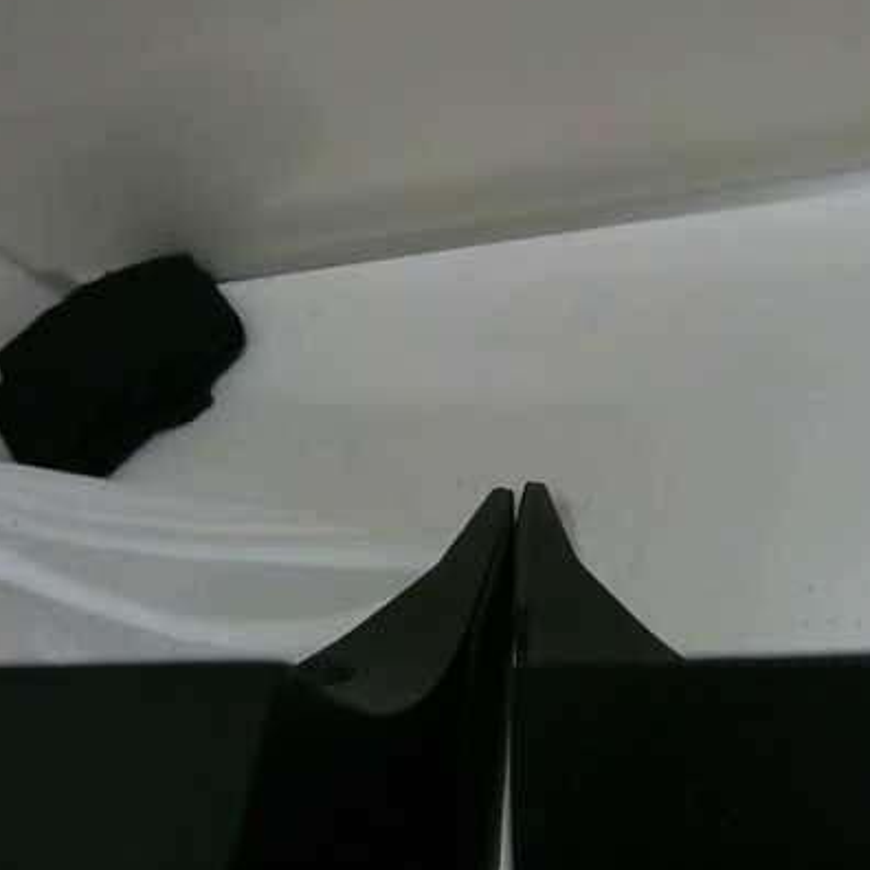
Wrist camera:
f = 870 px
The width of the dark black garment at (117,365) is 21.9 centimetres.
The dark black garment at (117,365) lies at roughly 71.8 centimetres from the camera.
